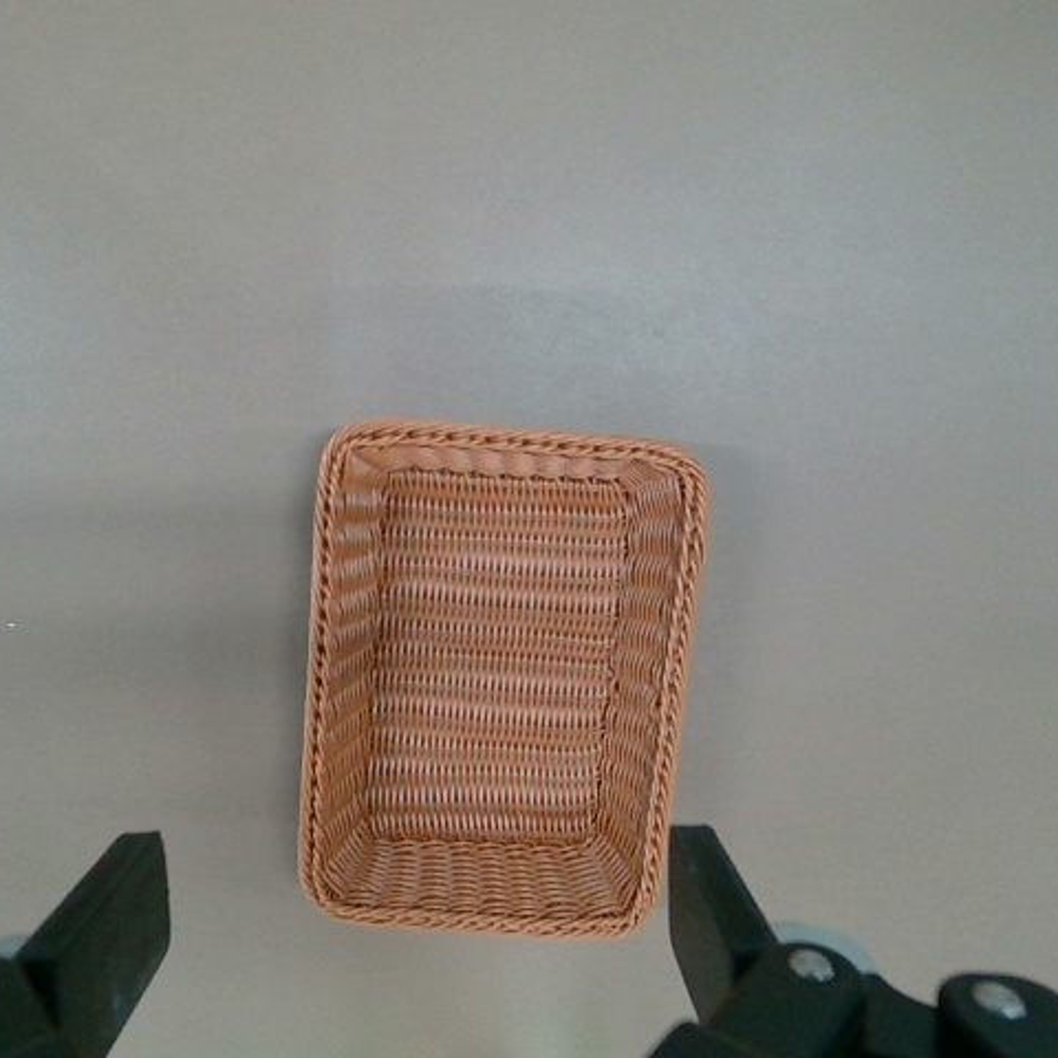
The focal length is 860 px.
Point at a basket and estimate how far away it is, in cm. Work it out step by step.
Location: (505, 574)
Edge pixels: (482, 929), (517, 430)
Span in the image = √((517 − 482)² + (929 − 430)²) = 500 px
Real span ≈ 33.4 cm
Distance = focal length × real span / span in the image = 860 × 33.4 / 500 = 57.4 cm
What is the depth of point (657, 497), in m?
0.563
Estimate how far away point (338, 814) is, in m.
0.594
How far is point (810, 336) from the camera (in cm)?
57.7
